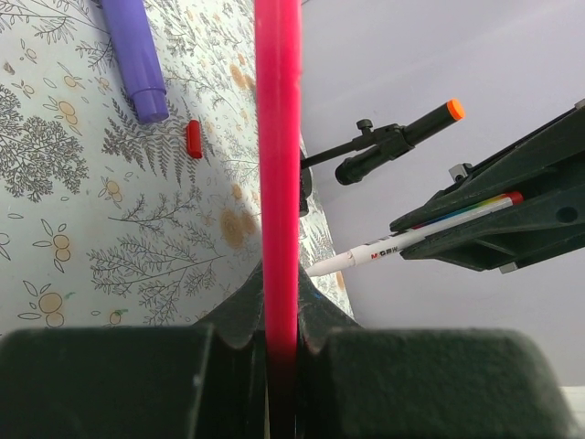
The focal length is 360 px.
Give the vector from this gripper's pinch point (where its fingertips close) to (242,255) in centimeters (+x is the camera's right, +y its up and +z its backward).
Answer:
(-4.6, -1.8, -24.7)

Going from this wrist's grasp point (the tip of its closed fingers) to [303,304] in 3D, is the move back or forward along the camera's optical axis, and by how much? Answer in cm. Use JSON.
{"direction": "back", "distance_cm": 5.5}

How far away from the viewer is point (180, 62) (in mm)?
396

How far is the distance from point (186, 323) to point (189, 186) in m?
0.13

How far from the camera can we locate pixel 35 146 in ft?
0.70

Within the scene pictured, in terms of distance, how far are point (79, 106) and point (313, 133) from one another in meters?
0.60

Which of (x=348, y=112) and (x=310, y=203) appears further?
(x=348, y=112)

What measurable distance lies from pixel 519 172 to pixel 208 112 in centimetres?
33.4

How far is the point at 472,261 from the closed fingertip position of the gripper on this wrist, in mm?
138

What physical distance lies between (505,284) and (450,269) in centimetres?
9.7

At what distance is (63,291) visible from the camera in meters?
0.20

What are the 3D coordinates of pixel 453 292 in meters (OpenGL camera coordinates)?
(0.325, -0.134, -0.688)

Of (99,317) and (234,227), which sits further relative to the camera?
(234,227)

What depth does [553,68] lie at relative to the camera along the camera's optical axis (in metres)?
0.63

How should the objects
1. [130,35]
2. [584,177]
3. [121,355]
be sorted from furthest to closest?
[130,35] > [584,177] > [121,355]

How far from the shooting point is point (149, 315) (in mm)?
255

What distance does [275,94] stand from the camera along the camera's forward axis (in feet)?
0.17

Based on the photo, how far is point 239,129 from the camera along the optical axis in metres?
0.49

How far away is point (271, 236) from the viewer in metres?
0.06

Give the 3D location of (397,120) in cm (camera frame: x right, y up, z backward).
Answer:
(22.8, 20.9, -73.0)

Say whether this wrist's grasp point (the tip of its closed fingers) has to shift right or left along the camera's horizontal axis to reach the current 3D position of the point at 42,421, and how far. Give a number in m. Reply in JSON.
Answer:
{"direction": "left", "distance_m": 0.019}

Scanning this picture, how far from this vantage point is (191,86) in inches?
15.81

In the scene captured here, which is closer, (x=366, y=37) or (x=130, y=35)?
(x=130, y=35)

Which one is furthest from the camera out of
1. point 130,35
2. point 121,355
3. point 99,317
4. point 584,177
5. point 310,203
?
point 310,203

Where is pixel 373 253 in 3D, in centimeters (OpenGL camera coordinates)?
(4.7, -1.7, -19.3)

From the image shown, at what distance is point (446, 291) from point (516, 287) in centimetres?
12.0

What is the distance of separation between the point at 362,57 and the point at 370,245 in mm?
681
